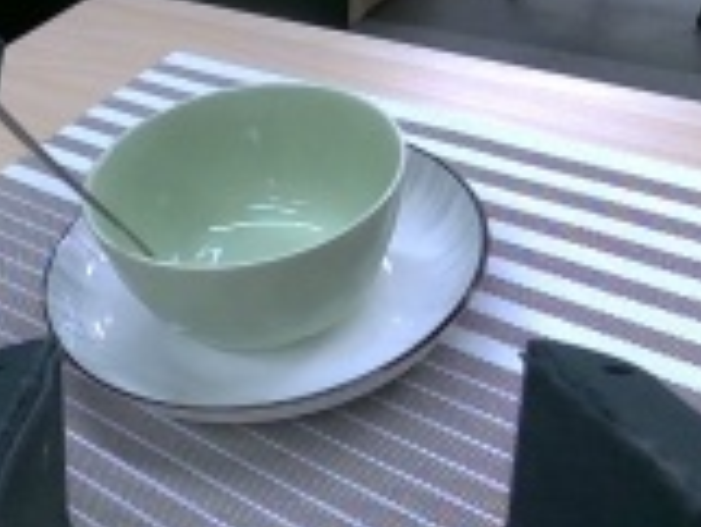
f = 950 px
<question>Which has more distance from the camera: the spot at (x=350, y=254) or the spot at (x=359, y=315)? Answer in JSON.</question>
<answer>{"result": "spot at (x=359, y=315)"}</answer>
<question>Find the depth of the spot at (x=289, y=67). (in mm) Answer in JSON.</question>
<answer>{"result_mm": 570}</answer>
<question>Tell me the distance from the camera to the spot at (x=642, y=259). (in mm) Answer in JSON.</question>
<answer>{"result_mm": 407}</answer>
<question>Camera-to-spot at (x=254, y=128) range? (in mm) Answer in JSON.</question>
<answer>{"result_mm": 406}</answer>
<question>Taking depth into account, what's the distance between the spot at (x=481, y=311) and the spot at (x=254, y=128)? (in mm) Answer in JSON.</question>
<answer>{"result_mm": 121}</answer>
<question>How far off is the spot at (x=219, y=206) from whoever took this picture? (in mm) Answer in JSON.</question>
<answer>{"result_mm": 413}</answer>
